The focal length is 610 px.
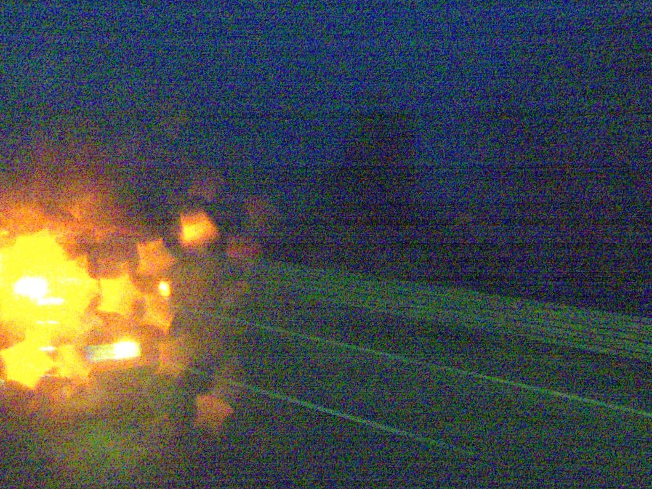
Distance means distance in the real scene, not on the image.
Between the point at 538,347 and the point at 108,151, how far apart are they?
26.4m

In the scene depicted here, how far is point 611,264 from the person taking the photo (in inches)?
1029

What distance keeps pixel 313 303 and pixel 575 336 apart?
5.81 m

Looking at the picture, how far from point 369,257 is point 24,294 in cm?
2285

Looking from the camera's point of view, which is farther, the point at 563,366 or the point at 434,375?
the point at 563,366

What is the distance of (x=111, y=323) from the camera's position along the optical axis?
12.0ft

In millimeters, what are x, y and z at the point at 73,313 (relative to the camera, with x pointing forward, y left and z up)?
(3823, 1593, -415)

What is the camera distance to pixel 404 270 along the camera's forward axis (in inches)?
898

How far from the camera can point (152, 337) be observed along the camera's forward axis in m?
3.70

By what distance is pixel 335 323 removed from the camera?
45.1ft

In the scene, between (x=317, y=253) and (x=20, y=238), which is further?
(x=317, y=253)

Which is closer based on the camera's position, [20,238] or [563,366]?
[20,238]

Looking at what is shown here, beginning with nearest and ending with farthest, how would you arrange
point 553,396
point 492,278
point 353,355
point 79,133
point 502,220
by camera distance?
point 553,396 → point 353,355 → point 492,278 → point 502,220 → point 79,133

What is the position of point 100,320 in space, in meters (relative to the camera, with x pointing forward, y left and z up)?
(3.71, 1.38, -0.45)

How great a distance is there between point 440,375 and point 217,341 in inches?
220

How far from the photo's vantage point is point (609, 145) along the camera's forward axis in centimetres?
2346

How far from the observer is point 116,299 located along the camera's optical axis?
12.3 ft

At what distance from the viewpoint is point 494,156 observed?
25158 mm

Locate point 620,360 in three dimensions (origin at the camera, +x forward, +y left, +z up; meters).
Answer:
(11.64, -5.62, -2.13)

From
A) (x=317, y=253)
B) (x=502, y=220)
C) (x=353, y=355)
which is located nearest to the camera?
(x=353, y=355)

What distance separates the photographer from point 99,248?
3989 mm

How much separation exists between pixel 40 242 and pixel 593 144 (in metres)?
22.5

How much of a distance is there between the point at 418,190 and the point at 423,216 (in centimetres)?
224
